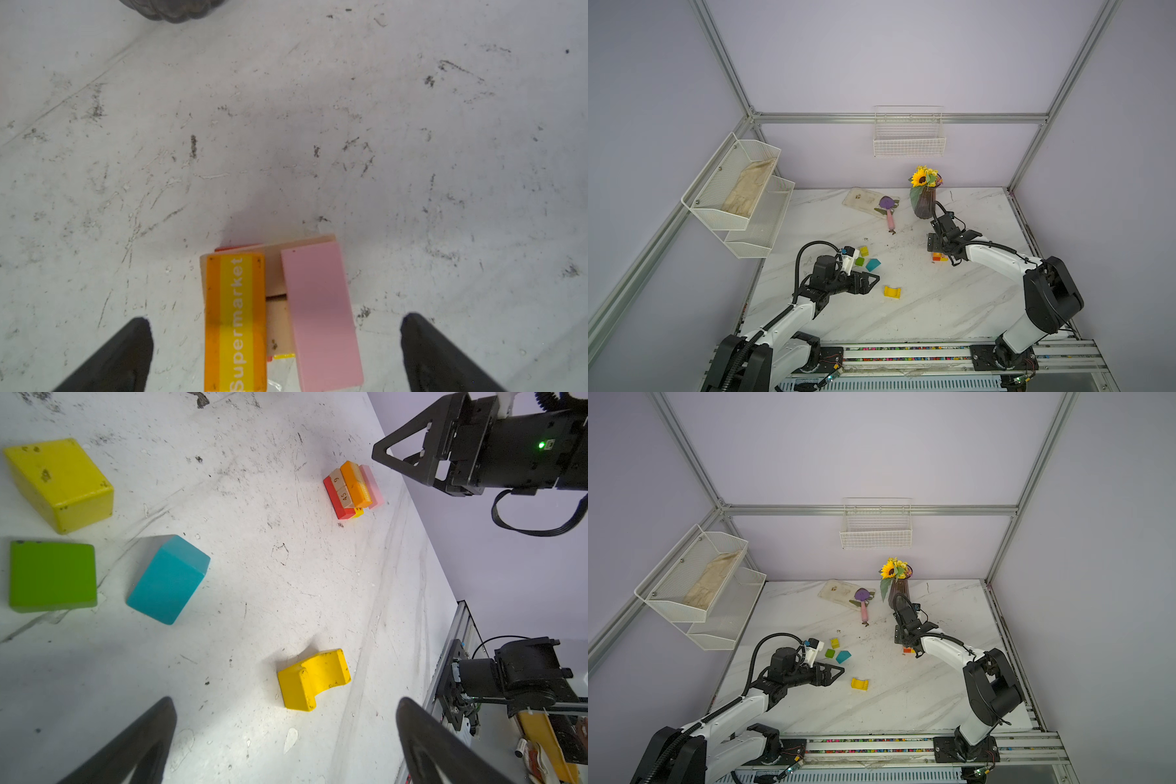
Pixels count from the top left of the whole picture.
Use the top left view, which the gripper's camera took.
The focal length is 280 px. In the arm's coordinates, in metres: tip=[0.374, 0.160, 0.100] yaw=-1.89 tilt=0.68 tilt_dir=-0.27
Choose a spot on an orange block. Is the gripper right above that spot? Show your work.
Orange block: pixel (236, 322)
Where the gripper would land: (273, 296)
Gap right in the picture ~ -0.017 m
Gap up in the picture ~ -0.008 m
Picture right, in the arm's axes = (cos(yaw), sin(yaw)) = (cos(-1.89), sin(-1.89)) = (-0.314, -0.949)
Picture up, in the arm's axes = (-sin(yaw), cos(yaw)) = (0.949, -0.314)
Move = gap right * picture right + gap up * picture up = -0.017 * (-0.314, -0.949) + (-0.008) * (0.949, -0.314) = (-0.002, 0.019) m
New position = tip + move = (0.374, 0.160) + (-0.002, 0.019) = (0.372, 0.179) m
Distance to move = sqrt((-0.002)**2 + 0.019**2) = 0.019 m
Lined up (within 0.02 m)? 0.019 < 0.02, so yes
